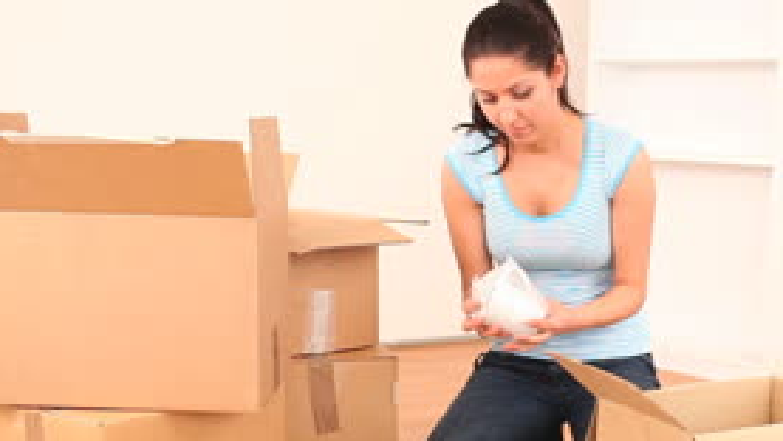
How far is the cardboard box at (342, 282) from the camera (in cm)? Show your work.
Edges: (345, 213), (345, 351)
Physical size ≈ 24.8 cm
Apparent size = 351 - 213 = 138 px
Focal length ≈ 1380 px
Depth = focal length × physical size / apparent size = 1380 × 24.8 / 138 = 248.0 cm
